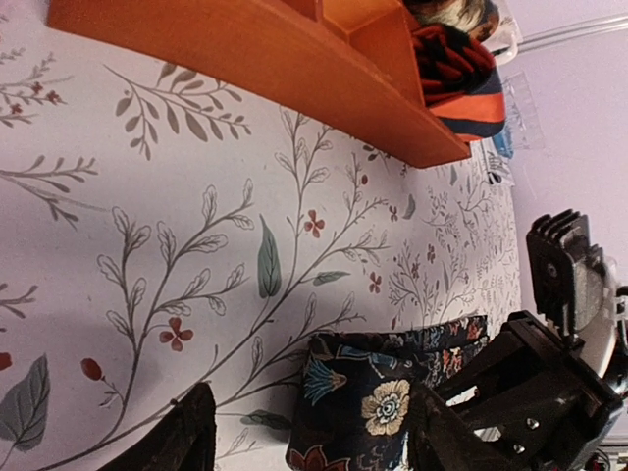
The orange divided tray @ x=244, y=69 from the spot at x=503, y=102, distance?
17.1 cm.

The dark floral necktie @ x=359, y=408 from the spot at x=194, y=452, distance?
6.0 cm.

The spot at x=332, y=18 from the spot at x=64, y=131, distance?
18.3 cm.

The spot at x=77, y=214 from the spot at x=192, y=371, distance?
6.8 cm.

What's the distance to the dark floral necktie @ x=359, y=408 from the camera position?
11.0 cm.

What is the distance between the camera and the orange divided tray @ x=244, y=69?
12.7 cm.

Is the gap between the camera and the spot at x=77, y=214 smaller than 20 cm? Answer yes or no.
Yes.

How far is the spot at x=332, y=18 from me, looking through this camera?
19.5 cm.

